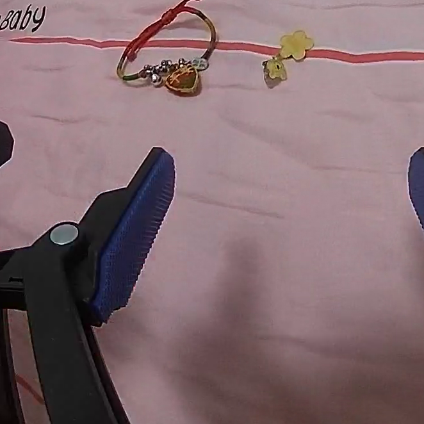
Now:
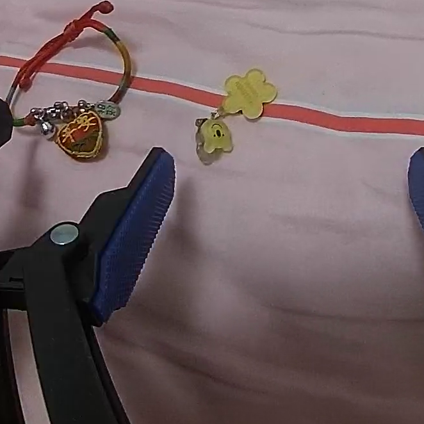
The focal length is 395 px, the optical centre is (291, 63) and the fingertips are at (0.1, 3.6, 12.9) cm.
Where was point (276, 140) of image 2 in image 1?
[314, 70]
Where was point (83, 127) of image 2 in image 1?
[185, 73]
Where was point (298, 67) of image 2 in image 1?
[327, 27]
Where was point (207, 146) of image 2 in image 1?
[271, 74]
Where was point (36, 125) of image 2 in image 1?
[147, 77]
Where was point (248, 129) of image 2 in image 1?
[296, 66]
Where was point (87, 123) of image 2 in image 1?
[188, 70]
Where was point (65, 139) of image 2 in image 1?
[172, 81]
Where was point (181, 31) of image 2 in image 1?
[246, 11]
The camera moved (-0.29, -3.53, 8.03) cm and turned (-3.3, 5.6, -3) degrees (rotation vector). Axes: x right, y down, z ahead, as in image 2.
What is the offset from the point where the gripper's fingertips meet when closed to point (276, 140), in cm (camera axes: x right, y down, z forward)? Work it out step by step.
Match in image 1: (314, 70)
Lens distortion: small
Corrected for the turn = (314, 70) rotated by (3.3, -5.6, 3) degrees = (276, 47)
Shift in y = 47 - 140 = -93 px
Pixels from centre = 47 - 63 = -16 px
Depth = (focal length · move down - pixels from centre · move ahead) / shift = (395 · (-3.53) - (-16) · 8.03) / (-93) = (-1394.35 - (-128.48)) / (-93) = -1265.87 / (-93) = 13.6 cm
Right of the camera = (x - centre x) · depth / focal length = (276 - 291) · 13.6 / 395 = -0.5 cm
Down from the camera = (y - centre y) · depth / focal length = (140 - 63) · 13.6 / 395 = 2.7 cm
Offset = (right, down, depth) - fingertips = (-0.5, 2.7, 13.6) - (0.1, 3.6, 12.9) = (-0.6, -0.9, 0.7) cm
Is that point where the fingertips would close? maybe
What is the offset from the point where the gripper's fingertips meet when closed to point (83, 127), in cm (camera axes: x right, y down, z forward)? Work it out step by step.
Match in image 1: (185, 73)
Lens distortion: too large to triangulate
Estimated depth ≈ 13.8 cm
Right of the camera ≈ -8.2 cm
Down from the camera ≈ 2.5 cm
Offset = (right, down, depth) - fingertips = (-8.2, 2.5, 13.8) - (0.1, 3.6, 12.9) = (-8.3, -1.1, 0.9) cm
Is that point where the fingertips would close? no
